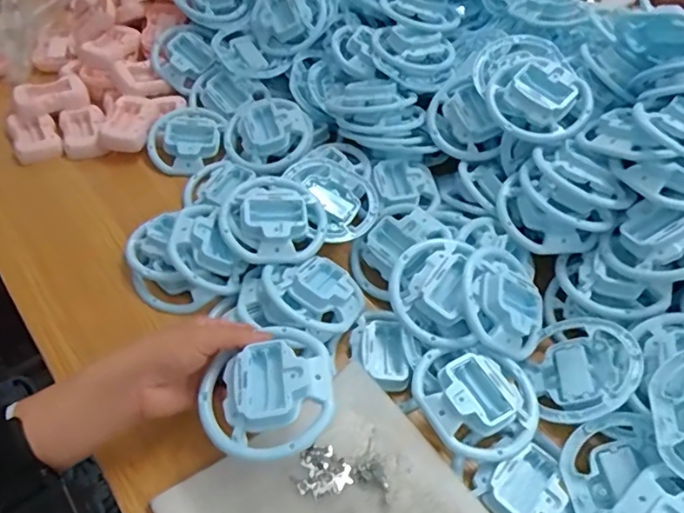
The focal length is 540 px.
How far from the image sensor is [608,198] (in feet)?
1.710

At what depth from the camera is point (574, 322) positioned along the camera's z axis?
514mm

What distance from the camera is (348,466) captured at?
1.421ft

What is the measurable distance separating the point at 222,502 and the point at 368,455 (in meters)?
0.119

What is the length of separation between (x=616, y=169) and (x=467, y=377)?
0.802ft

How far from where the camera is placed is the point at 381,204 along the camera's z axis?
0.580 meters

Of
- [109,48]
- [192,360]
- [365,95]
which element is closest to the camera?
[192,360]

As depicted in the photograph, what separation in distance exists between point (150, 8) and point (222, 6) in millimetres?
115

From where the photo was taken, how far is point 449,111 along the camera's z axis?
1.997 ft

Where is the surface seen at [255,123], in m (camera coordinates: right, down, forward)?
(-0.104, -0.159, 0.643)

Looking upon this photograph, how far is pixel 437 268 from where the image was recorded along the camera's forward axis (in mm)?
490

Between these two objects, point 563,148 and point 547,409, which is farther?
point 563,148

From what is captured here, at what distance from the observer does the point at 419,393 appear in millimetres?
465

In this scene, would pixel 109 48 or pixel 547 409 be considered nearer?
pixel 547 409

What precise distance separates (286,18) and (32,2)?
15.20 inches

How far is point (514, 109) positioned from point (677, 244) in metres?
0.199

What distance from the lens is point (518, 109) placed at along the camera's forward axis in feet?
1.841

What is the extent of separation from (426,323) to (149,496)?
27.1cm

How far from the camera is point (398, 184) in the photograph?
0.598 meters

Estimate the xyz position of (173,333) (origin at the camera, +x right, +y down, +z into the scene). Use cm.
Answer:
(-12.5, 5.7, 39.7)

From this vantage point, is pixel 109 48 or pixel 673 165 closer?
pixel 673 165

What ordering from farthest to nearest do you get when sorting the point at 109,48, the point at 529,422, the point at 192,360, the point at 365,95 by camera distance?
the point at 109,48
the point at 365,95
the point at 529,422
the point at 192,360

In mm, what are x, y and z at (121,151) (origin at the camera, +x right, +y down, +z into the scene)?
(-262, -124, 633)
